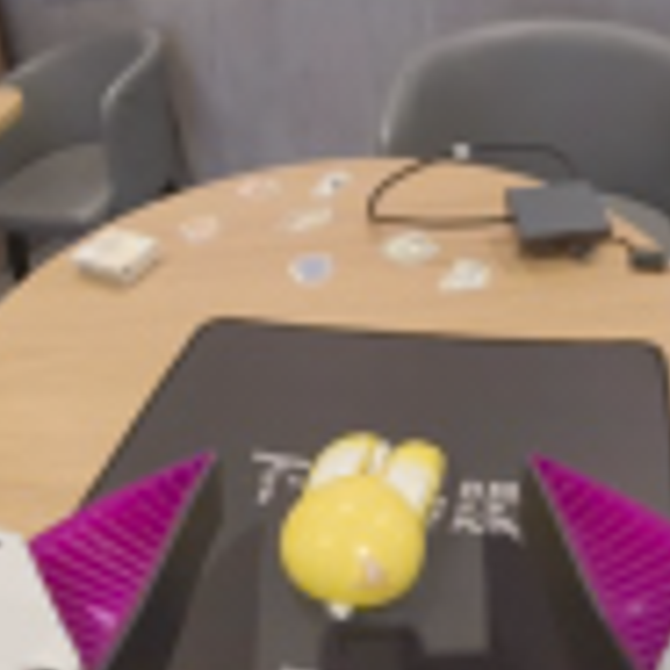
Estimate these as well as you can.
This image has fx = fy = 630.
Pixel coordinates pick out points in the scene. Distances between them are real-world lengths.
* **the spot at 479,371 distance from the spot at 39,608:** 12.0 inches
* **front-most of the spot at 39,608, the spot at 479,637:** The spot at 39,608
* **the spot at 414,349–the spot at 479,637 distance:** 7.4 inches
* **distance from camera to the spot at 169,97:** 63.2 inches
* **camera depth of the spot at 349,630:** 9.7 inches
